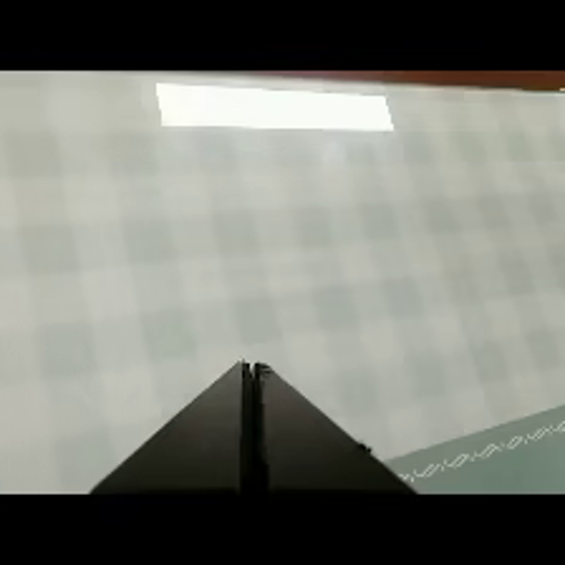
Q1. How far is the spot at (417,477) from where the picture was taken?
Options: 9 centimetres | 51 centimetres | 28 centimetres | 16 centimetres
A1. 51 centimetres

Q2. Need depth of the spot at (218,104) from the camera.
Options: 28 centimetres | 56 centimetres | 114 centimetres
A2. 56 centimetres

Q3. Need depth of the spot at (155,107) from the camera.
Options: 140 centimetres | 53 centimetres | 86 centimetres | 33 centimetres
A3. 53 centimetres

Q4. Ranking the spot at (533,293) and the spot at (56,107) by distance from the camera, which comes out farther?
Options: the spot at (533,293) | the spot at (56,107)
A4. the spot at (533,293)

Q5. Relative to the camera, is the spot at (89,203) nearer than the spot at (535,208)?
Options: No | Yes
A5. Yes

